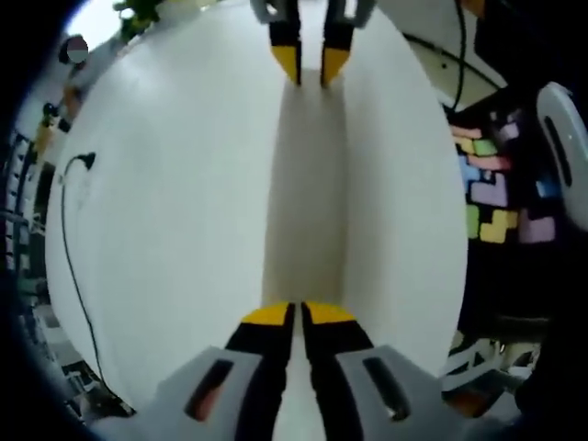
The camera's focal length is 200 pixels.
Query: Give an estimate of the distance between the surface at <300, 209> and the surface at <454, 279>. Measure in cm. Roughly is fine.
Result: 17 centimetres
Query: What's the range from the camera to the surface at <454, 279>? Measure in cm. Roughly is fine.
Result: 14 centimetres
Query: depth from camera for the surface at <300, 209>
Measure in cm. Roughly is fine.
Result: 13 centimetres
